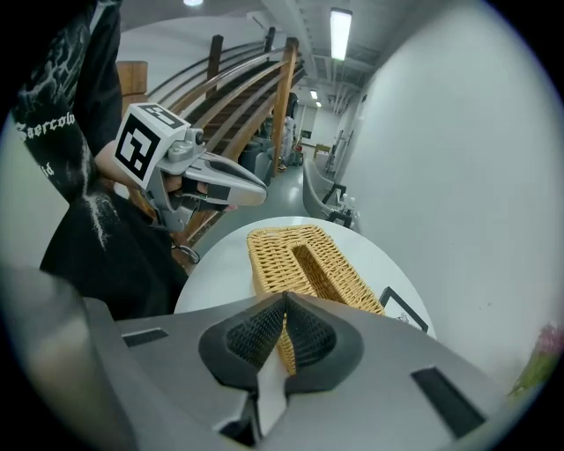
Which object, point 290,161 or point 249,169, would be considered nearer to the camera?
point 249,169

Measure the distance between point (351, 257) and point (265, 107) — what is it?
2.26 m

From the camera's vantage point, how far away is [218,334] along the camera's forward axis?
0.145 feet

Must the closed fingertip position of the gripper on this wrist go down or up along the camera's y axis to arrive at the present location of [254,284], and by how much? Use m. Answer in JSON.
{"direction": "down", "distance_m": 0.058}

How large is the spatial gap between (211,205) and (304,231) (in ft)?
0.50

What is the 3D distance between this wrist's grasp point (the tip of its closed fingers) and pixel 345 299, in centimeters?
9.4

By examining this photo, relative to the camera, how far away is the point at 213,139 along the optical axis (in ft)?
2.93

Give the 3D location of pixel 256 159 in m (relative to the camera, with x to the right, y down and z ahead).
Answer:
(-0.386, -0.902, 1.669)

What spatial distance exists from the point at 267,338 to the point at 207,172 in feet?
0.56

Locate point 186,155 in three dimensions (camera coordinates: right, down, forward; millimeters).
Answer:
(-113, -82, 123)

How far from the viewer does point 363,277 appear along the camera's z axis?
0.29 meters

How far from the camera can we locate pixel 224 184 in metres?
0.14

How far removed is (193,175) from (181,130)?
0.07 m

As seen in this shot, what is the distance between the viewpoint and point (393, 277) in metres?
0.29

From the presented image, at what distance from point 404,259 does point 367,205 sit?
0.68 m

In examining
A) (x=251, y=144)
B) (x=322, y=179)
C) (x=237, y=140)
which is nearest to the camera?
(x=322, y=179)

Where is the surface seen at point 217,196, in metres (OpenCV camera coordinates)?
(-0.080, -0.036, 0.147)

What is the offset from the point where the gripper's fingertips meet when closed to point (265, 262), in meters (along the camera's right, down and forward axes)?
(-0.017, -0.008, 0.058)

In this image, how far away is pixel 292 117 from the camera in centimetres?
307.5

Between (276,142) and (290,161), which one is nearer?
(276,142)

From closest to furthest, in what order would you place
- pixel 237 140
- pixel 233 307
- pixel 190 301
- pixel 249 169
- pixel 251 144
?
1. pixel 233 307
2. pixel 190 301
3. pixel 237 140
4. pixel 251 144
5. pixel 249 169

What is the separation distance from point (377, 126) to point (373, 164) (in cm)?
54.6

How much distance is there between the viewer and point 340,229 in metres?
0.40

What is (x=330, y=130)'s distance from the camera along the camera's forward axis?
12.619ft

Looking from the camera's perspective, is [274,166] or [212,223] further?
[274,166]

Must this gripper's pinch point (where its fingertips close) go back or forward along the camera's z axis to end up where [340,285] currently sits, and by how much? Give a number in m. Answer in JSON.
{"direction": "forward", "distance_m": 0.050}

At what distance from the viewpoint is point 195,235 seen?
117.3cm
